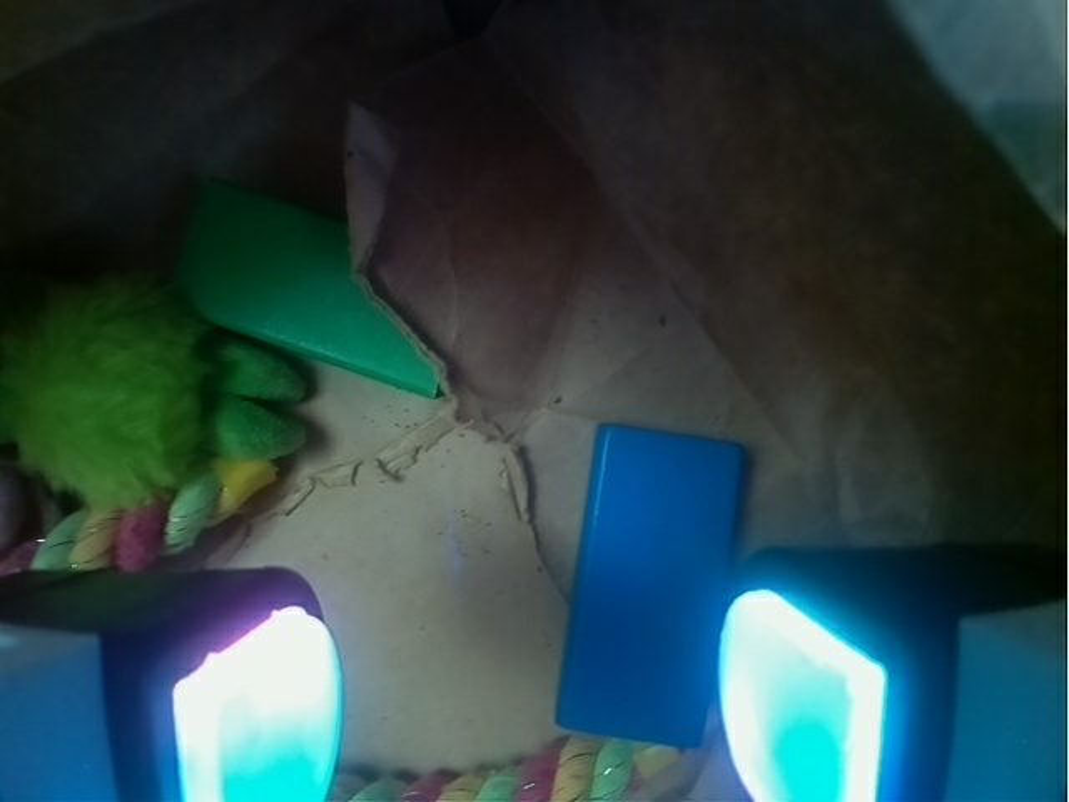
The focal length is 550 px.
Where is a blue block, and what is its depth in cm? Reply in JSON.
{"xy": [662, 497], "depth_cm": 11.0}
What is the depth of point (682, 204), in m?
0.117
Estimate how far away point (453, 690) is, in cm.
13.0
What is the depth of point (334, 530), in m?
0.133
